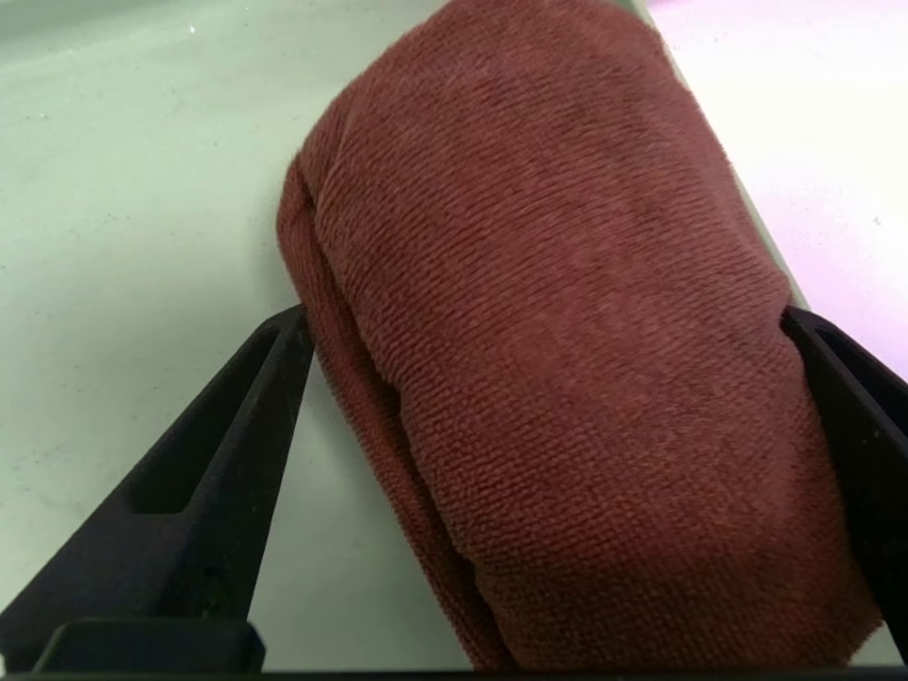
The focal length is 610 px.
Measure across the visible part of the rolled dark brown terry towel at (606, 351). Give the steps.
Real span ≈ 7.6 cm
Endpoints: (374, 469), (776, 266)
Span in pixels = √((776 - 374)² + (469 - 266)²) = 450 px
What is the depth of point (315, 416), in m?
0.137
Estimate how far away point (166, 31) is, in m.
0.162
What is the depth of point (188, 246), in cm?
14.7
